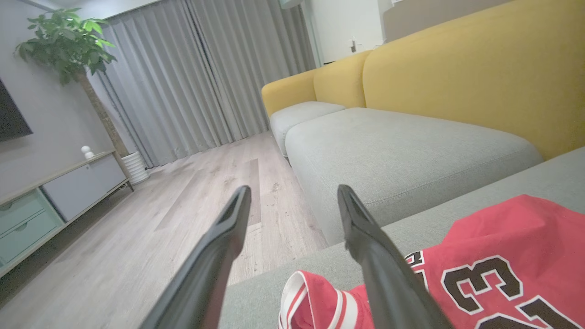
What's the distance from my viewpoint to point [189, 176]?
~2.40 meters
What's the distance from my viewpoint to point [278, 82]?
~2.63 meters
What's the distance from my viewpoint to point [395, 90]?
~1.15 meters
What's the distance from my viewpoint to point [183, 188]?
~2.07 meters
What's the distance from my viewpoint to point [358, 108]?
~1.35 meters
What's the distance from my viewpoint to point [322, 123]?
~1.21 meters
Find the depth of point [350, 130].
~0.92 meters
